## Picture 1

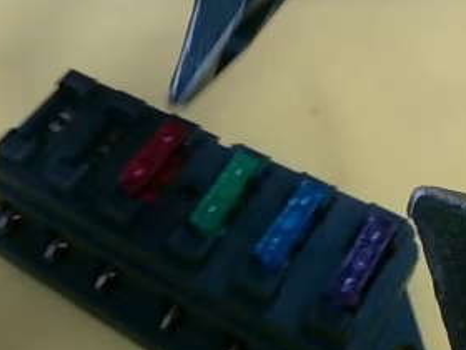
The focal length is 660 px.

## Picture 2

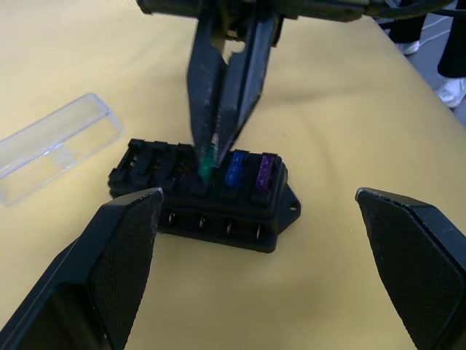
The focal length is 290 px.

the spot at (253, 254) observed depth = 14.5 centimeters.
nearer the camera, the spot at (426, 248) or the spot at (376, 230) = The spot at (426, 248).
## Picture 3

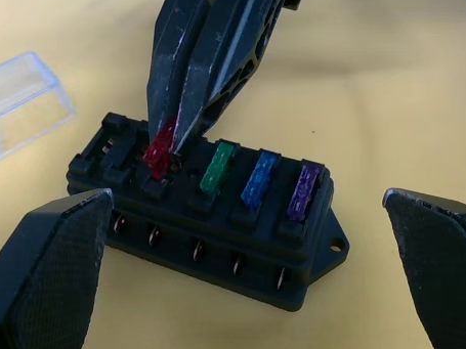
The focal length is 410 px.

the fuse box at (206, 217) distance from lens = 12.7 centimeters.
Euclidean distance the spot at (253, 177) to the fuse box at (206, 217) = 2.0 centimeters.
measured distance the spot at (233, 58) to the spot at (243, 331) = 8.6 centimeters.
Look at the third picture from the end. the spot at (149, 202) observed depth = 13.8 centimeters.
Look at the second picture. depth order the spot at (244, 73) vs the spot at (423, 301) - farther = The spot at (244, 73).
